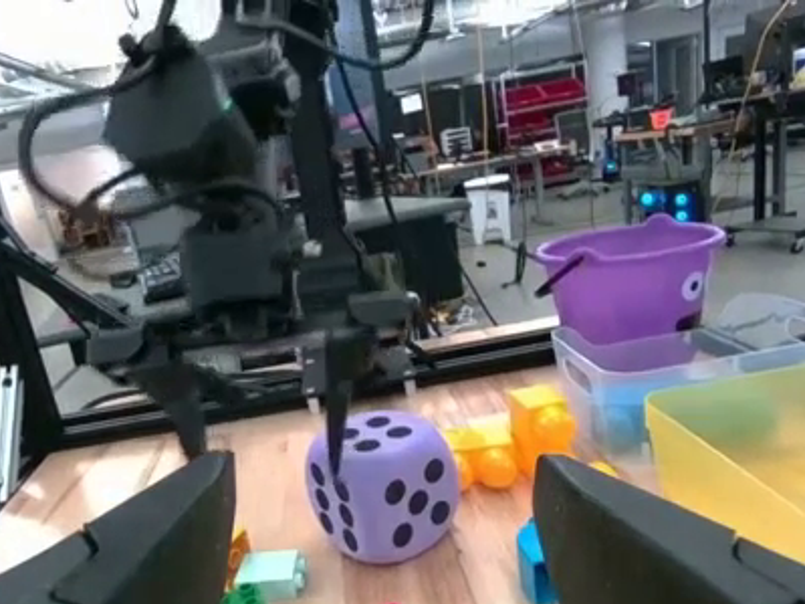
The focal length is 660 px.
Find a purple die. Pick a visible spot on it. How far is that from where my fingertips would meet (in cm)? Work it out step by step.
Where the fingertips would meet: at (390, 478), depth ≈ 10.9 cm
Purple die: at (382, 485), depth ≈ 41.0 cm
Forward = object depth − fingertip depth = 41.0 − 10.9 = 30.1 cm
Right of the fingertips ≈ 2.4 cm
Down from the fingertips ≈ 5.6 cm
Distance = √(forward² + right² + down²) = √(30.1² + 2.4² + 5.6²) = 30.7 cm
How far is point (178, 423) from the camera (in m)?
0.374
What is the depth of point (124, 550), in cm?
7.0
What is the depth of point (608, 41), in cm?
455.2
